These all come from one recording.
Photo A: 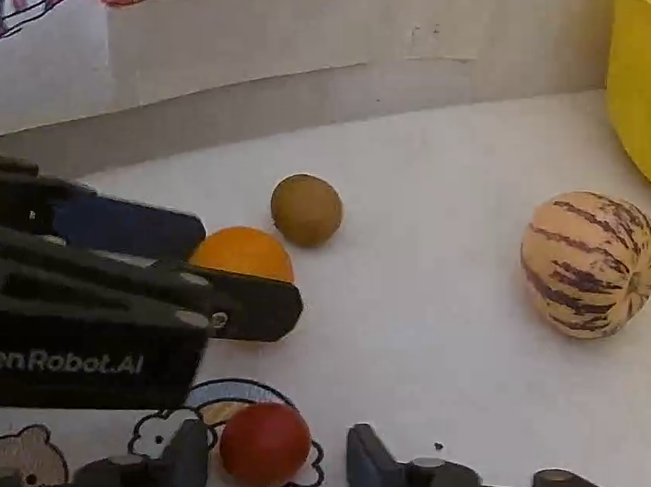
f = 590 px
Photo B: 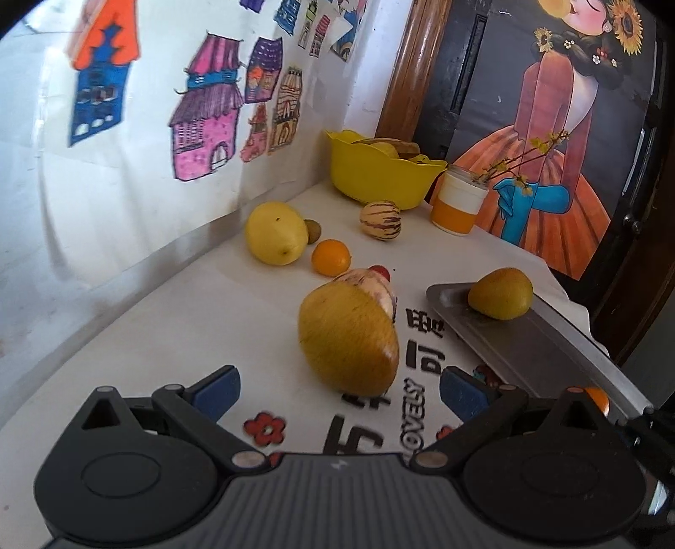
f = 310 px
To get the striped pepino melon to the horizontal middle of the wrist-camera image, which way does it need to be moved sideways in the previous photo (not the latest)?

Left.

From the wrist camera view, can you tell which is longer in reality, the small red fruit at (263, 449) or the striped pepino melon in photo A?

The striped pepino melon.

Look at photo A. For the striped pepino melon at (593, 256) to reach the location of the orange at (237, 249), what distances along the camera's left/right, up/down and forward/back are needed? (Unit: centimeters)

11.4cm to the left / 0.2cm up / 1.8cm forward.

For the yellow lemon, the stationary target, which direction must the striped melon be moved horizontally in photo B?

Left.

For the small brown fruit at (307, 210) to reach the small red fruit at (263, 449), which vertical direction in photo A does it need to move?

Down.

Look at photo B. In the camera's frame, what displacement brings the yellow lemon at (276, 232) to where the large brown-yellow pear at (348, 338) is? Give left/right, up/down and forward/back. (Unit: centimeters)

5.6cm to the right / 7.3cm down / 9.4cm back.

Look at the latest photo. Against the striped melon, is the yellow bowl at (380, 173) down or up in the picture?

Up.

